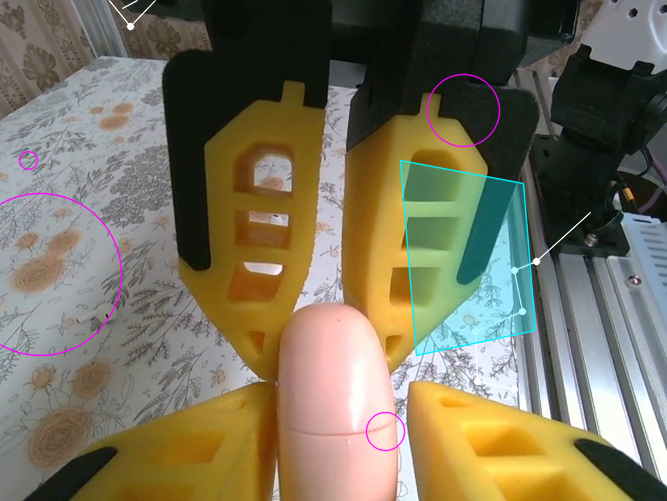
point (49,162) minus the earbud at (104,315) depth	16.4cm
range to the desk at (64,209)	44.3cm
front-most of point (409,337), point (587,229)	point (409,337)
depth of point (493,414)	7.0cm
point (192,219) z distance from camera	7.3cm
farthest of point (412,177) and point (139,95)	point (139,95)
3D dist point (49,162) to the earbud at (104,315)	28.7cm
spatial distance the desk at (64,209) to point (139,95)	27.2cm
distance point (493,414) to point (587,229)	38.4cm
